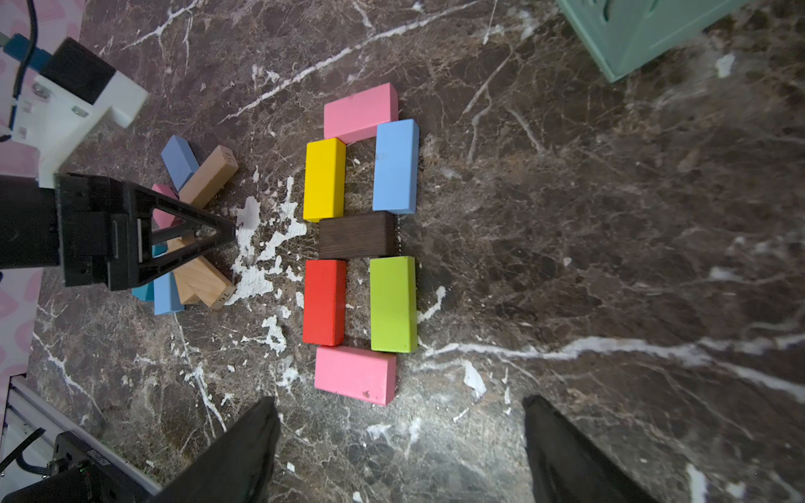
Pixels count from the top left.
[INFO] the green block @ column 392, row 278 physical width: 3.2 centimeters.
[INFO] object length the pink block @ column 353, row 116: 6.3 centimeters.
[INFO] the red block @ column 325, row 273 physical width: 3.3 centimeters.
